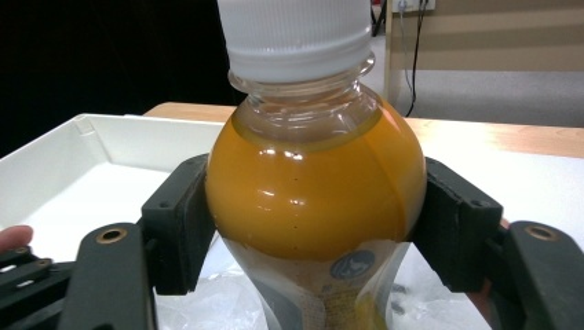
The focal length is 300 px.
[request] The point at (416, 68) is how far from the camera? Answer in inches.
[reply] About 55.4 in
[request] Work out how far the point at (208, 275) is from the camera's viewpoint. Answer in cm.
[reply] About 28.1 cm
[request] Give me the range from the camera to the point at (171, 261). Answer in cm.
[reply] About 7.2 cm
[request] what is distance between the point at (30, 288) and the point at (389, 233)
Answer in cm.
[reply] About 20.0 cm
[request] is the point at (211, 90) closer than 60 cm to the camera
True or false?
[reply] False
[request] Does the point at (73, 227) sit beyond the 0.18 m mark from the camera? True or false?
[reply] True
